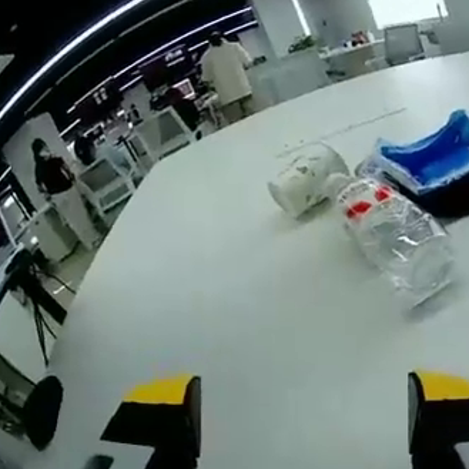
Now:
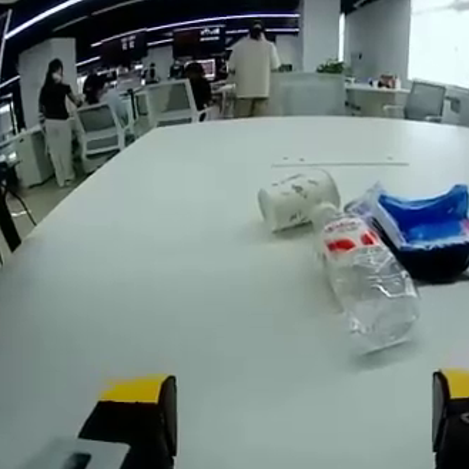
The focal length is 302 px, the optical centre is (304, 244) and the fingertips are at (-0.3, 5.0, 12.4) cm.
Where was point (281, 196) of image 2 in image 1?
[289, 182]
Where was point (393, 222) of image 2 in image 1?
[402, 170]
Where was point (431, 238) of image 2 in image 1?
[445, 173]
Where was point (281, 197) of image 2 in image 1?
[290, 183]
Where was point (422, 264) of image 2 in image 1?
[444, 201]
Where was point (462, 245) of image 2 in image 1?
out of view
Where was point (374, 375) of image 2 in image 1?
[426, 327]
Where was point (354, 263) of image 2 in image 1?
[375, 222]
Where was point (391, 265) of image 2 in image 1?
[412, 212]
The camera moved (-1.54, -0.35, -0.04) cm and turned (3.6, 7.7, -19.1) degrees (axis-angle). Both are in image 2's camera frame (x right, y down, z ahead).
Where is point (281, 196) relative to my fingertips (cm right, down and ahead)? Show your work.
In image 1: (289, 182)
Lens distortion: small
Corrected for the turn = (289, 182) rotated by (-3.6, -7.7, 19.1) degrees = (267, 192)
Shift in x = 267 - 281 = -14 px
Pixels from centre = 267 - 304 = -37 px
Depth = (focal length * move right - pixels from centre * move ahead) / shift = (302 * (-1.54) - (-37) * (-0.04)) / (-14) = (-465.08 - 1.48) / (-14) = -466.56 / (-14) = 33.3 cm
Right of the camera: about -2.5 cm
Down from the camera: about -5.5 cm
From the fingertips = (right, down, depth) - fingertips = (-2.5, -5.5, 33.3) - (-0.3, 5.0, 12.4) = (-2.2, -10.5, 20.9) cm
Between the fingers? no
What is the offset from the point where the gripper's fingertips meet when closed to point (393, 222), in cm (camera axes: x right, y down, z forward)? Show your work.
In image 1: (402, 170)
Lens distortion: too large to triangulate
Estimated depth: about 29.4 cm
Right of the camera: about 8.9 cm
Down from the camera: about -2.2 cm
From the fingertips = (right, down, depth) - fingertips = (8.9, -2.2, 29.4) - (-0.3, 5.0, 12.4) = (9.2, -7.2, 17.0) cm
Between the fingers? no
